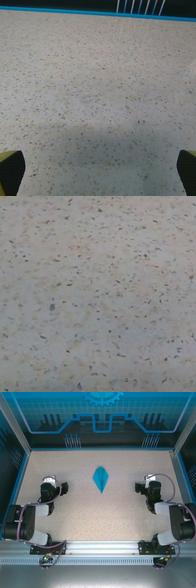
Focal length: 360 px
the spot at (x=133, y=306) depth (cm) ... 23
the spot at (x=36, y=374) observed depth (cm) ... 20
distance from camera to the spot at (x=148, y=303) (cm) ... 23
